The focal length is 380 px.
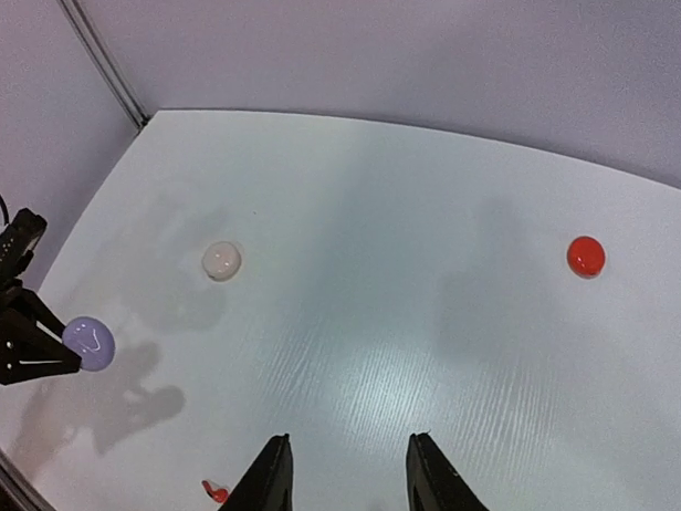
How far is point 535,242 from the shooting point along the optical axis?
41.5 cm

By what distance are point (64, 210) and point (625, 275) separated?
922mm

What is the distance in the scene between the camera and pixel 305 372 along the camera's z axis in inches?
15.07

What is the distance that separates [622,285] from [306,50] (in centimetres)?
52.3

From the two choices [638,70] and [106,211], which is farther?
[106,211]

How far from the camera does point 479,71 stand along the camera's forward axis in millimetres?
428

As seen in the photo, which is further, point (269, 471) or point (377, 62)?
point (377, 62)

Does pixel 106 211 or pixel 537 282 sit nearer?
pixel 537 282

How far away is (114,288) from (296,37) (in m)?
0.441

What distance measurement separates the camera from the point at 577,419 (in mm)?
308

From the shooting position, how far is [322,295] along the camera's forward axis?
0.425 m

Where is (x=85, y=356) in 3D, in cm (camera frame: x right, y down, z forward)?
(-21.2, 8.4, 25.7)

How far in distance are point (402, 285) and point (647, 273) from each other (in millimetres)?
322

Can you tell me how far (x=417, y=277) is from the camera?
16.46 inches

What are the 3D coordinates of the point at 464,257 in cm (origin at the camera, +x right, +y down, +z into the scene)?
(14.4, 0.2, 42.1)

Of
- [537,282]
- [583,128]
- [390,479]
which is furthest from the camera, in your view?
[583,128]

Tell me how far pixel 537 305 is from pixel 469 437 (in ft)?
0.532

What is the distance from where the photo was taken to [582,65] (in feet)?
1.176

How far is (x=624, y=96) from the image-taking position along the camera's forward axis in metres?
0.364

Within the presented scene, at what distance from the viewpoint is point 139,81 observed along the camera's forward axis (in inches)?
24.57

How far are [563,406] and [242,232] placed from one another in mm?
435

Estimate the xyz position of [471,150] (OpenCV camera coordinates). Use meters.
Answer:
(0.185, -0.148, 0.499)

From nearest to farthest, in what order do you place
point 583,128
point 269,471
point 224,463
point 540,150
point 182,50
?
point 269,471 → point 224,463 → point 583,128 → point 540,150 → point 182,50
